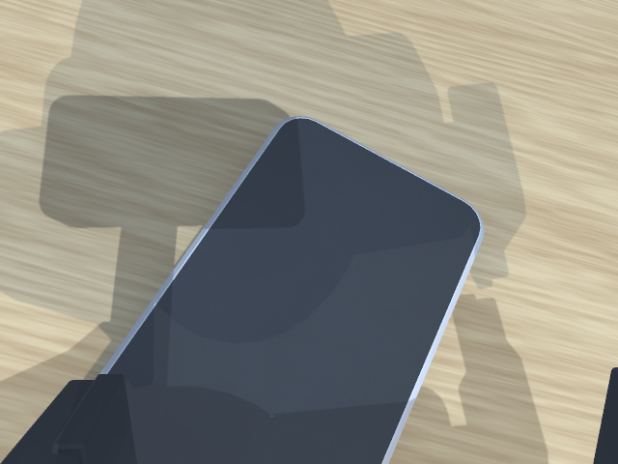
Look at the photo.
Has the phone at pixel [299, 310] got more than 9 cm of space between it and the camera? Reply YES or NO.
YES.
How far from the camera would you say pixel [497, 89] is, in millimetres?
About 200 mm.
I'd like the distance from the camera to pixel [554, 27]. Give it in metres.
About 0.218 m.
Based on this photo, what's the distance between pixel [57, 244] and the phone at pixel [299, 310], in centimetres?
About 7.1 cm.
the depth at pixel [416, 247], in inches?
About 6.2 in.
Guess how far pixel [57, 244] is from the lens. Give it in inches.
About 5.9 in.
